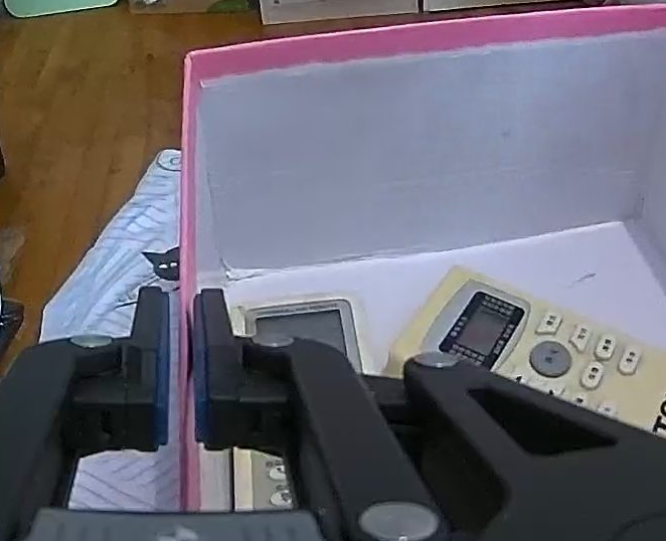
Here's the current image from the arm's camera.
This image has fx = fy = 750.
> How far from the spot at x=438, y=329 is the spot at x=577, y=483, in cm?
21.4 centimetres
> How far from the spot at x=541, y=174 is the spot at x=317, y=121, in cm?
10.3 centimetres
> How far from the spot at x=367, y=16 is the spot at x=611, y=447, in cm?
209.7 centimetres
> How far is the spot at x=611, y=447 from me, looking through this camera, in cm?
7.5 centimetres
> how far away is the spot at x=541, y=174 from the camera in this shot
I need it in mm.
310 millimetres
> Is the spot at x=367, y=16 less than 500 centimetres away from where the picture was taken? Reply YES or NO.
YES
